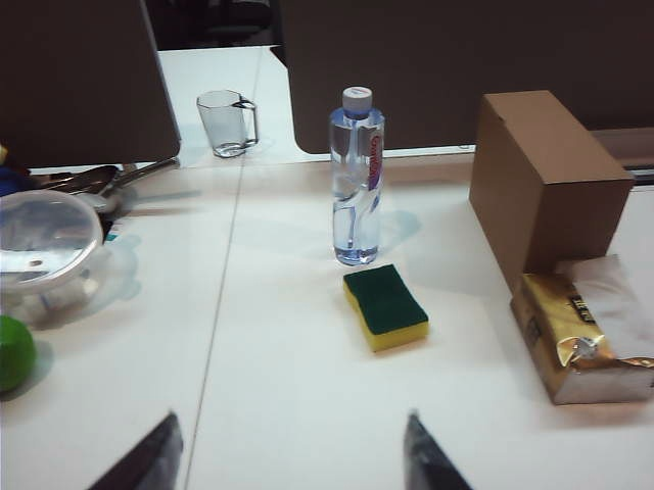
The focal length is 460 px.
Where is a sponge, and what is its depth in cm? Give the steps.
Position in the image: (393, 321)
Edges: (359, 317), (410, 294)
Span in the image = sqrt((410 - 359)^2 + (317 - 294)^2) = 56 px
True span ≈ 6.9 cm
Distance = focal length * true span / span in the image = 460 * 6.9 / 56 = 56.7 cm
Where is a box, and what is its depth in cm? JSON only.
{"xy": [550, 191], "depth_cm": 47.3}
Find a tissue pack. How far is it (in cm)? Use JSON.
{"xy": [579, 370], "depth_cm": 43.7}
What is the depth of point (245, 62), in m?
1.31
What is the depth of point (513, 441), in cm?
44.0
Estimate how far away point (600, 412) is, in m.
0.46
